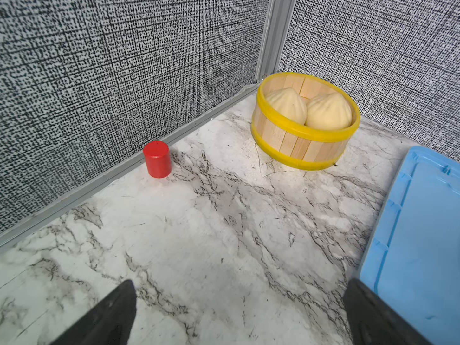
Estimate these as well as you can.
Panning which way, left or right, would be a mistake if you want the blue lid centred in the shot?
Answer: left
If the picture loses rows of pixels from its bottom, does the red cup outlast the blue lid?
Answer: yes
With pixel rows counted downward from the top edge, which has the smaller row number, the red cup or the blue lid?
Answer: the red cup
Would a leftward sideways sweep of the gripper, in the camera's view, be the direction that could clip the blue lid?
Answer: no
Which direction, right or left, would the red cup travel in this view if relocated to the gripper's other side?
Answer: right
